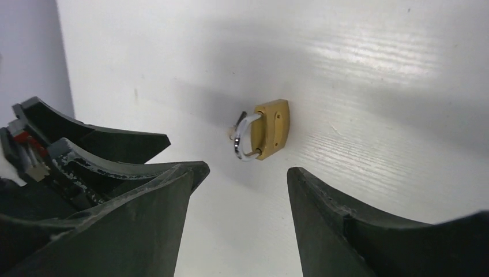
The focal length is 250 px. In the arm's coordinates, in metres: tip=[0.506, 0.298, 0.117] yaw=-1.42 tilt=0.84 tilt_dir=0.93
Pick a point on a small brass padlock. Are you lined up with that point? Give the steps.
Small brass padlock: pixel (269, 121)
Going straight down, the gripper lands at: (308, 130)
Gap right in the image ≈ -0.021 m
Gap up in the image ≈ 0.012 m
Image right, in the arm's axes = (cos(yaw), sin(yaw)) = (cos(-1.42), sin(-1.42)) = (0.150, -0.989)
Image up, in the arm's axes = (-sin(yaw), cos(yaw)) = (0.989, 0.150)
Move = gap right · image right + gap up · image up = -0.021 · (0.150, -0.989) + 0.012 · (0.989, 0.150) = (0.009, 0.023) m
Target = tip + move = (0.506, 0.298) + (0.009, 0.023) = (0.515, 0.321) m
Length of the move = √(0.009² + 0.023²) = 0.025 m
Lined up (within 0.02 m)? 0.025 ≥ 0.02, so no
